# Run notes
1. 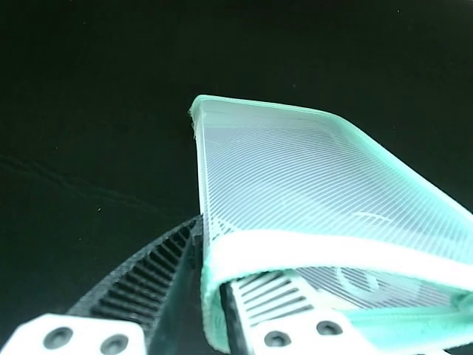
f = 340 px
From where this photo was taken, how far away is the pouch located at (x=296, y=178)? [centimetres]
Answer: 22.9
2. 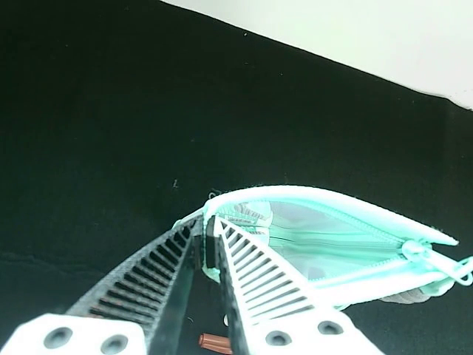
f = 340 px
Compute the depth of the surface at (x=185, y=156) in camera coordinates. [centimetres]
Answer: 28.9
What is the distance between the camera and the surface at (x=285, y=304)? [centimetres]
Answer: 8.5
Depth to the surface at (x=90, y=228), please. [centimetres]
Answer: 26.3
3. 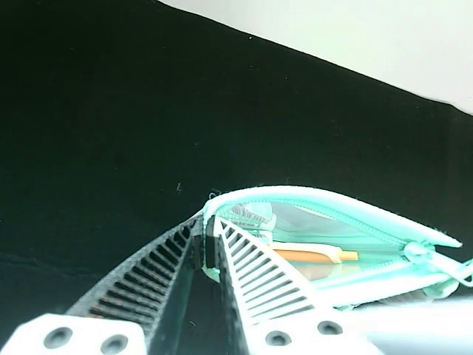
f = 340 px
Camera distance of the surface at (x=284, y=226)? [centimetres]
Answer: 19.4
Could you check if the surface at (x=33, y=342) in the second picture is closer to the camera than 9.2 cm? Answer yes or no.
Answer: Yes.
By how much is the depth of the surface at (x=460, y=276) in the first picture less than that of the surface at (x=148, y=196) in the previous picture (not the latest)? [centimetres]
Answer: 15.9
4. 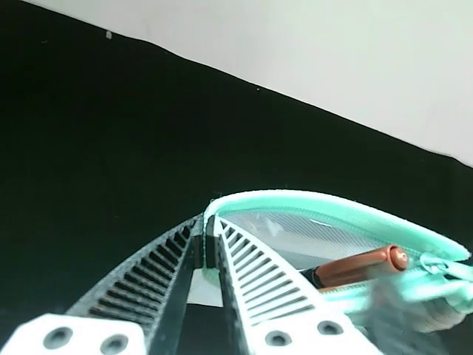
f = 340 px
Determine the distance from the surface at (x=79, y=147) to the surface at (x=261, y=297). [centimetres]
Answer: 19.2
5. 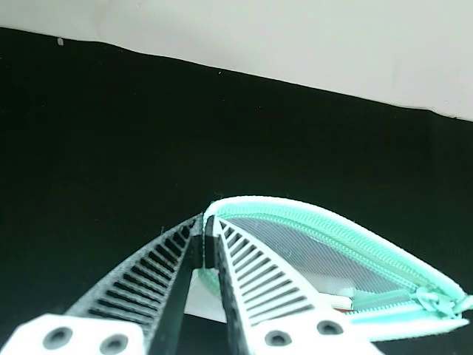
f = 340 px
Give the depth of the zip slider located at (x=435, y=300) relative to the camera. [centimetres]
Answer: 15.3
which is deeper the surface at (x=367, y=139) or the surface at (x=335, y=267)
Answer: surface at (x=367, y=139)
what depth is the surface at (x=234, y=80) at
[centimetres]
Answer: 29.2
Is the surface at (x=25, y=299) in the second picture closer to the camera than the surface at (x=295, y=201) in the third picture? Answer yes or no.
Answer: No.
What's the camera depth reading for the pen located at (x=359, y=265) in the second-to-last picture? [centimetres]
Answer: 15.8
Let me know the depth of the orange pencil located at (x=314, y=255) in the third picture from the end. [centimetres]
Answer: 19.1
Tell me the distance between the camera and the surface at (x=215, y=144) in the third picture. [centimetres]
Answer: 28.1
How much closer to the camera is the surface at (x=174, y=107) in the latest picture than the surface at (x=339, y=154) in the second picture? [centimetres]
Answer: 4.5
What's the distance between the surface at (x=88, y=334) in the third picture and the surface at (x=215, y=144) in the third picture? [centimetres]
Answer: 21.8
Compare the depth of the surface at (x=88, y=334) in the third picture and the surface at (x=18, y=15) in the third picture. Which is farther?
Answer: surface at (x=18, y=15) in the third picture
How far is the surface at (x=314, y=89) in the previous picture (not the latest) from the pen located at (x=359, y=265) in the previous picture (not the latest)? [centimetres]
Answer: 16.9
